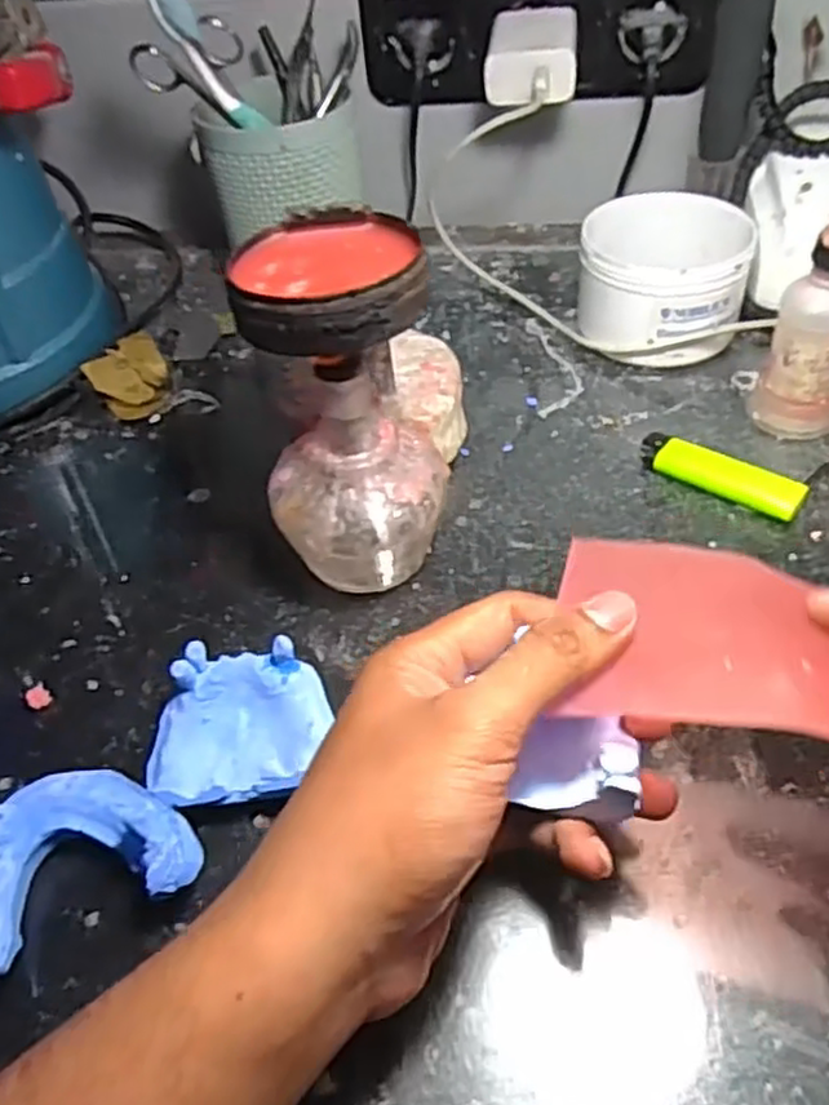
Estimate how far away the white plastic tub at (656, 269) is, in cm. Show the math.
Endpoints: (579, 257), (755, 257)
Actual span ≈ 9.9 cm
Span in pixels = 755 - 579 = 176 px
Focal length ≈ 870 px
Distance from the camera = focal length × actual span / span in pixels = 870 × 9.9 / 176 = 48.9 cm
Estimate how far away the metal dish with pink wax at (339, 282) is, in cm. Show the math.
Endpoints: (225, 282), (427, 282)
Actual span ≈ 7.4 cm
Span in pixels = 427 - 225 = 202 px
Distance from the camera = focal length × actual span / span in pixels = 870 × 7.4 / 202 = 31.9 cm
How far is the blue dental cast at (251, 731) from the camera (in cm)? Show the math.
Endpoints: (158, 720), (334, 719)
Actual span ≈ 6.5 cm
Span in pixels = √((334 - 158)² + (720 - 719)²) = 176 px
Distance from the camera = focal length × actual span / span in pixels = 870 × 6.5 / 176 = 32.1 cm
